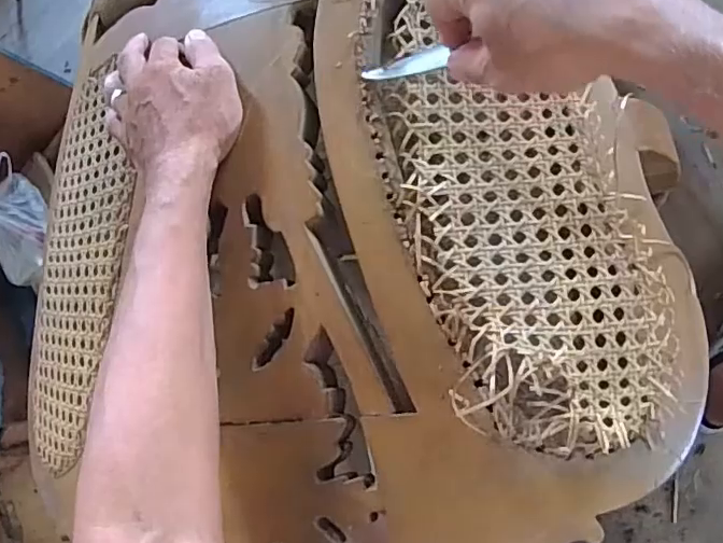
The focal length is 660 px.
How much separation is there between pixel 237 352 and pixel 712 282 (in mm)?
738

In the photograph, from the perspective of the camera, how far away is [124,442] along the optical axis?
29.5 centimetres

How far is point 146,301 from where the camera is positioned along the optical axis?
0.349m

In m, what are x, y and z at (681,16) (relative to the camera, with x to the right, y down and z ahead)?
(0.124, -0.102, 0.225)

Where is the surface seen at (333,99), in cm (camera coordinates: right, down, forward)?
(-2.0, -11.8, 44.5)

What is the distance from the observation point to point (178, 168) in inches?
16.01

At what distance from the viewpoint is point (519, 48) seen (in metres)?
0.275

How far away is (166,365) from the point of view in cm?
32.8

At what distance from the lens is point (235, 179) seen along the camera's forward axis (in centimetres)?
45.6

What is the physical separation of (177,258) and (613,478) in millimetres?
295

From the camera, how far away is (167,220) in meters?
0.384

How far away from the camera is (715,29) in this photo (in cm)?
22.2

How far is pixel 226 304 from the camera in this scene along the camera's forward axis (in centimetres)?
44.2

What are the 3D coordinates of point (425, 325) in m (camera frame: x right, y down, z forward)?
(0.039, 0.033, 0.403)
